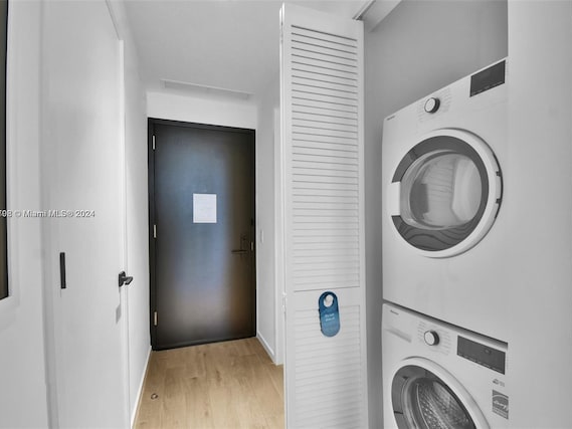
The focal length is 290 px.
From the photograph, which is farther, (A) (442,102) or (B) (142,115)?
(B) (142,115)

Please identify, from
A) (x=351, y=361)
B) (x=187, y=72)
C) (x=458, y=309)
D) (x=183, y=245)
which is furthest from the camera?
(x=183, y=245)

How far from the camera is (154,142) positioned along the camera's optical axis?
276cm

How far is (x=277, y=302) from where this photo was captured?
2479mm

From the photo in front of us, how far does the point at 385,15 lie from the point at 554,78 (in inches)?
44.6

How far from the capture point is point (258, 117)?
9.89 ft

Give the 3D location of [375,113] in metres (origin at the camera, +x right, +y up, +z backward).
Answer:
(0.49, 0.55, -1.58)

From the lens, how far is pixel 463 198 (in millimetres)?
992

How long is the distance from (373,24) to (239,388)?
248cm

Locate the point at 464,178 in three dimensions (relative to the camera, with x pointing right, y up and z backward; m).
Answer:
(0.61, 0.12, -0.99)

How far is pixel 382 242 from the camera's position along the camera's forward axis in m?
1.40

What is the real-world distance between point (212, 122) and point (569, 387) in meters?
3.00

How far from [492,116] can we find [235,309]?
2.74 metres

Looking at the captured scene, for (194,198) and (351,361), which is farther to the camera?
(194,198)

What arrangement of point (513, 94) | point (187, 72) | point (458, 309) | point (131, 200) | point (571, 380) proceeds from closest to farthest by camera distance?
point (571, 380)
point (513, 94)
point (458, 309)
point (131, 200)
point (187, 72)

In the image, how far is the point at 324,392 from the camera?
1.34 meters

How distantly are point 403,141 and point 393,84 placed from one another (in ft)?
1.57

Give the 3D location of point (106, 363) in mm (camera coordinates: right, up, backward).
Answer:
(-709, -587, -1155)

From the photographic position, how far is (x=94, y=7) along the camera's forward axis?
1.07m

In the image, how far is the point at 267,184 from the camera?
2708 millimetres

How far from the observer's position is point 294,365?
51.1 inches

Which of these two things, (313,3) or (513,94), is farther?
(313,3)

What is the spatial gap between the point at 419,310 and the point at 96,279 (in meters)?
1.21
